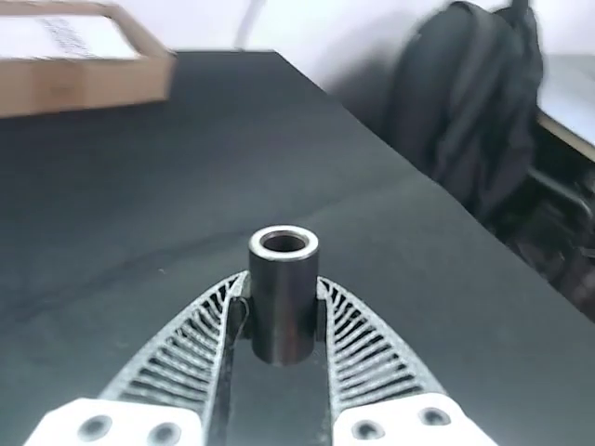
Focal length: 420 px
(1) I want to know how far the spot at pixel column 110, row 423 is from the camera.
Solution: About 0.073 m from the camera.
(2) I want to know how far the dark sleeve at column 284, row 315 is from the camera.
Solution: About 0.117 m from the camera.
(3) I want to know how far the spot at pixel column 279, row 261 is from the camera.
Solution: About 0.109 m from the camera.
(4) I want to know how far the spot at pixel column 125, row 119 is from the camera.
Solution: About 0.410 m from the camera.
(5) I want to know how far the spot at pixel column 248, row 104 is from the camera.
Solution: About 0.516 m from the camera.
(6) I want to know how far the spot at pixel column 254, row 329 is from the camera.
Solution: About 0.123 m from the camera.
